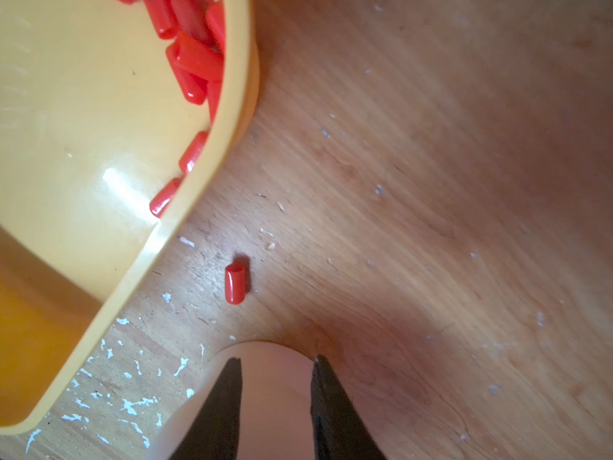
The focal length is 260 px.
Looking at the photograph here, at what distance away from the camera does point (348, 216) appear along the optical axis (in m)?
0.141

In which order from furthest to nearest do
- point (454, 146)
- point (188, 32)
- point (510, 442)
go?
point (510, 442) → point (454, 146) → point (188, 32)

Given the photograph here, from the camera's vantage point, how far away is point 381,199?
13.7cm

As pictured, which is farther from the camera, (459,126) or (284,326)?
(284,326)

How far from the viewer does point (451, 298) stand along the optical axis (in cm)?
15.4

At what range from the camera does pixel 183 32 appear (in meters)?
0.105

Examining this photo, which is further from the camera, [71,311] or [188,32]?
[71,311]

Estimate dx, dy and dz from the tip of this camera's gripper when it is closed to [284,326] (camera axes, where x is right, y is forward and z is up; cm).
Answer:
(-0.5, 7.2, -0.9)

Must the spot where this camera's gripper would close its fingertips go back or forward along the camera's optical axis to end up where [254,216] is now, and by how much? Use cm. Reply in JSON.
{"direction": "forward", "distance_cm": 4.7}

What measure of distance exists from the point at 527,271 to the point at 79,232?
0.850ft

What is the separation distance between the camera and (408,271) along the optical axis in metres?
0.150

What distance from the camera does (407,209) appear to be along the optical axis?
0.139 m

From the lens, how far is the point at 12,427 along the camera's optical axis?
0.385ft

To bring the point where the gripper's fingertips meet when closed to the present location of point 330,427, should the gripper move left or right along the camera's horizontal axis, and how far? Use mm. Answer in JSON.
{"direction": "right", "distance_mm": 17}

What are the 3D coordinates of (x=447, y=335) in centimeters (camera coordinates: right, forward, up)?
(8.1, 16.3, -5.7)

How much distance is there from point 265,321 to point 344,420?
106 mm

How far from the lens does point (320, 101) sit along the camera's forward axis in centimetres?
12.2

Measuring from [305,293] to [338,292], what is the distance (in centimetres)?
2.0

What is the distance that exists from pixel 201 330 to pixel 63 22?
178mm

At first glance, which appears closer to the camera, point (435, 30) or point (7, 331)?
point (435, 30)

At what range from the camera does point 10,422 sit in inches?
4.67

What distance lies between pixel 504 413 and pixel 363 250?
13.8cm

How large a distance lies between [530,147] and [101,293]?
0.844 ft

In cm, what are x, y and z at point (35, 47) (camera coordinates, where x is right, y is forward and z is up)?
(-13.9, 11.5, 8.7)

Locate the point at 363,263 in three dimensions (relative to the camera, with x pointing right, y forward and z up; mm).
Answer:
(31, 150, -17)

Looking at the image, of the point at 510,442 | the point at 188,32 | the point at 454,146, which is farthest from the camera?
the point at 510,442

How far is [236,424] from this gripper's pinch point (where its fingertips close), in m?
0.021
